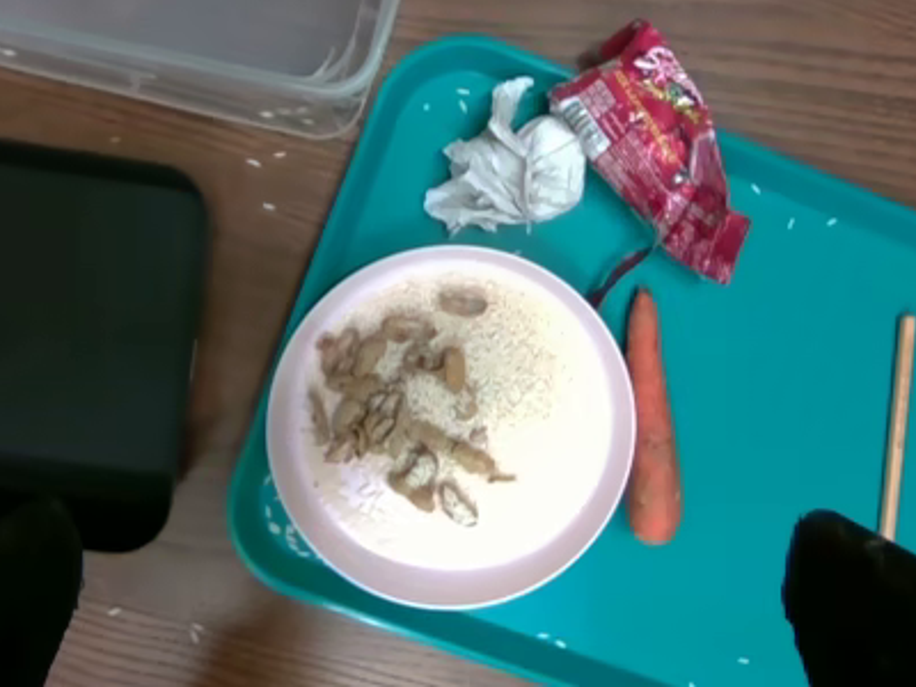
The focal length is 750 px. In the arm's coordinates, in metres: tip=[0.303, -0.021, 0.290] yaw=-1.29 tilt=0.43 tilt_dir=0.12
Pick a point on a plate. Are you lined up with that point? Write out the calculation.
Plate: at (420, 585)
Where the gripper would land: (392, 323)
Error right in the picture ≈ 0.014 m
Error up in the picture ≈ -0.137 m
Picture right, in the arm's axes = (cos(yaw), sin(yaw)) = (cos(-1.29), sin(-1.29)) = (0.277, -0.961)
Picture up, in the arm's axes = (-sin(yaw), cos(yaw)) = (0.961, 0.277)
Move = error right × picture right + error up × picture up = 0.014 × (0.277, -0.961) + (-0.137) × (0.961, 0.277) = (-0.128, -0.051) m
New position = tip + move = (0.303, -0.021) + (-0.128, -0.051) = (0.175, -0.072) m
Distance to move = √((-0.128)² + (-0.051)²) = 0.138 m
Lined up (within 0.02 m)? 0.138 ≥ 0.02, so no
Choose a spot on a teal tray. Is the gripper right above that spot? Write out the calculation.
Teal tray: at (653, 617)
Where the gripper would land: (392, 323)
Error right in the picture ≈ 0.144 m
Error up in the picture ≈ -0.164 m
Picture right, in the arm's axes = (cos(yaw), sin(yaw)) = (cos(-1.29), sin(-1.29)) = (0.277, -0.961)
Picture up, in the arm's axes = (-sin(yaw), cos(yaw)) = (0.961, 0.277)
Move = error right × picture right + error up × picture up = 0.144 × (0.277, -0.961) + (-0.164) × (0.961, 0.277) = (-0.118, -0.184) m
New position = tip + move = (0.303, -0.021) + (-0.118, -0.184) = (0.185, -0.205) m
Distance to move = √((-0.118)² + (-0.184)²) = 0.219 m
Lined up (within 0.02 m)? 0.219 ≥ 0.02, so no
